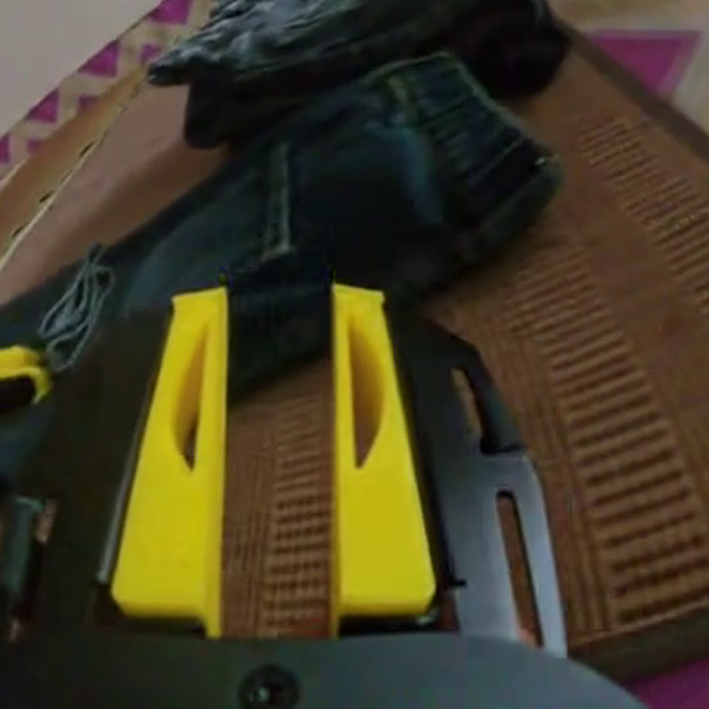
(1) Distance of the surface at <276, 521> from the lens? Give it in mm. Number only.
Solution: 283
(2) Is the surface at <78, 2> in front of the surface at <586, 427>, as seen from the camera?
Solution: No
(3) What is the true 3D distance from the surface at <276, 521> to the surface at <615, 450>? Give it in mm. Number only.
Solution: 180
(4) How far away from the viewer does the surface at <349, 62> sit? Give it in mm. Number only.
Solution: 438
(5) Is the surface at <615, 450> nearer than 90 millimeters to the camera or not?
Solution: No
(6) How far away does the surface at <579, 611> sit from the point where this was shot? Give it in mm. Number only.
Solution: 185
